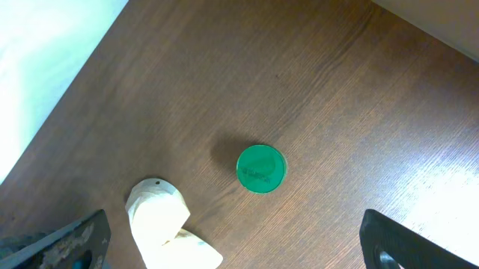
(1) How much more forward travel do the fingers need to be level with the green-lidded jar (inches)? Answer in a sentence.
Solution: The green-lidded jar is 8.2in ahead.
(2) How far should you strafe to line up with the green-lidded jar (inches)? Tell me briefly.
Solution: Just about 1.3in to the right.
